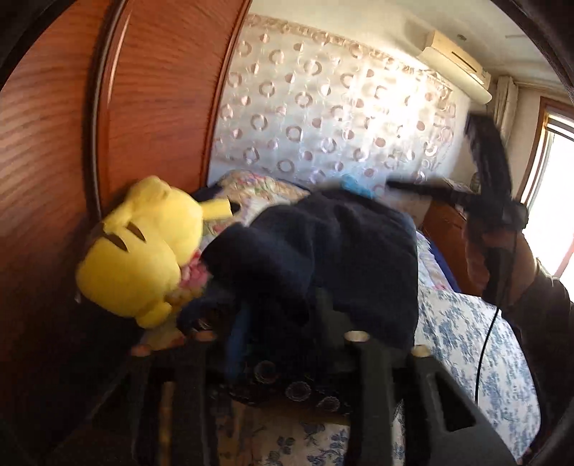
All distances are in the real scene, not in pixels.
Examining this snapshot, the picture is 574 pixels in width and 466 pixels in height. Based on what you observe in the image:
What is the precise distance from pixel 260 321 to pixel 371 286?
73 mm

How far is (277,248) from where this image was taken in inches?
4.89

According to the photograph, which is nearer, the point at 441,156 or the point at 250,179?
the point at 250,179

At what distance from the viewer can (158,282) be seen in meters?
0.39

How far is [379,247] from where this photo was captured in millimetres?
152

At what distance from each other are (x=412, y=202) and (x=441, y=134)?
76.3cm

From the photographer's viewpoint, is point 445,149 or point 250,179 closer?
point 250,179

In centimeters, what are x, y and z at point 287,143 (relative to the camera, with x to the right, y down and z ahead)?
(4.3, -84.5, 179.1)

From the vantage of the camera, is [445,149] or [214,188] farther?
[445,149]

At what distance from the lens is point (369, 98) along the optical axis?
148.3 cm

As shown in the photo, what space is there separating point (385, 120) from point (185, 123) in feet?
5.39

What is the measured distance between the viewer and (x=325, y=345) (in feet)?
0.23

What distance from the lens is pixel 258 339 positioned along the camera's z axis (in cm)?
10.2

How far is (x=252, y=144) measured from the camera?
5.970 feet

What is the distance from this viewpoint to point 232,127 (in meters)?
1.75

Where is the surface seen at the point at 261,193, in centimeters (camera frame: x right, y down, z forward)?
(-10.9, -25.6, 114.8)

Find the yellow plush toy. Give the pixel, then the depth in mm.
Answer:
(144,247), 382 mm

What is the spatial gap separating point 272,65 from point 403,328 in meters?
2.00
